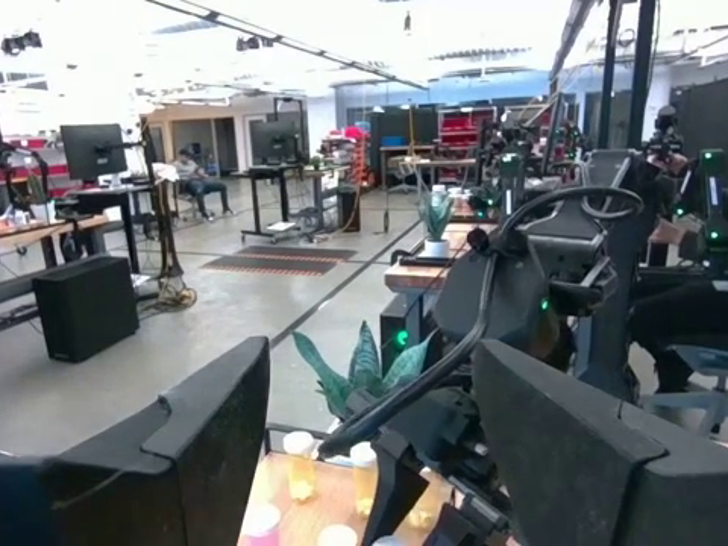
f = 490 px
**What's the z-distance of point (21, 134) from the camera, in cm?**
Estimated at 465.2 centimetres.

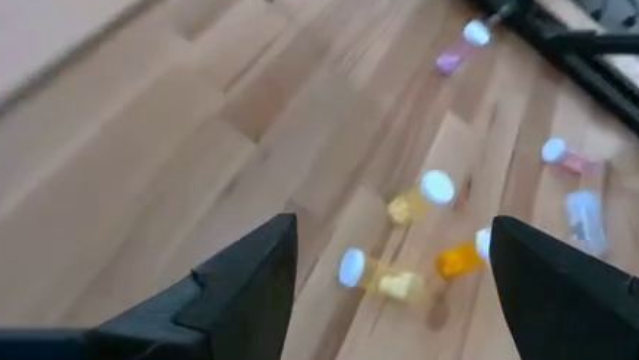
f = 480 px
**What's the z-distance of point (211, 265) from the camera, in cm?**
Estimated at 8.0 centimetres.

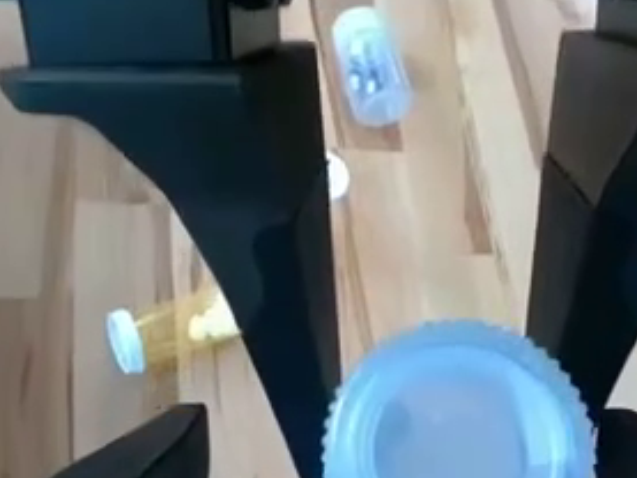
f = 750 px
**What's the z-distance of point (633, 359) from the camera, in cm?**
Estimated at 41.9 centimetres.

